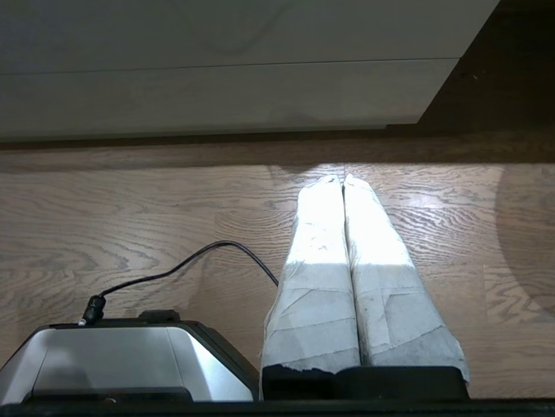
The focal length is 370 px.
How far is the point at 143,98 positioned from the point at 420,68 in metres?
0.470

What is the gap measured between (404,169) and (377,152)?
3.00 inches

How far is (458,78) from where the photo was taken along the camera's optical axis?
851 millimetres

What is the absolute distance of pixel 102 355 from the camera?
593mm

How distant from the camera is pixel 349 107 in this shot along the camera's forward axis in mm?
696

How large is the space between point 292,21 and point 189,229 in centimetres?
54.5

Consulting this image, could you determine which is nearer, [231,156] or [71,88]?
[71,88]

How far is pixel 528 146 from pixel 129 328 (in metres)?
0.900

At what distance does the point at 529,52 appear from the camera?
84.2 cm

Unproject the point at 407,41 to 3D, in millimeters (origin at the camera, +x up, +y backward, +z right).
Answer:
(226, -489, 178)

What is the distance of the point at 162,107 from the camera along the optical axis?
2.321 ft

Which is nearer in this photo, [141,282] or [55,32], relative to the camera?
[55,32]

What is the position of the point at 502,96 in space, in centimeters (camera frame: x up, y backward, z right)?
(26.6, -83.1, 53.5)

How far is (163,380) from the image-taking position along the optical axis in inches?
22.62

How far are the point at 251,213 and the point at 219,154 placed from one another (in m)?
0.163

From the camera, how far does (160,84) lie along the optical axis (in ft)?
2.038

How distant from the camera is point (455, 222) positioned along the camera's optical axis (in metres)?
0.798

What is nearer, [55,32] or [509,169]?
[55,32]

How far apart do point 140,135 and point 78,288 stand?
14.71 inches

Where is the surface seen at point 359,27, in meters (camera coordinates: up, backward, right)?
(0.230, -0.463, 0.105)

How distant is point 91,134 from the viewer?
0.843 m
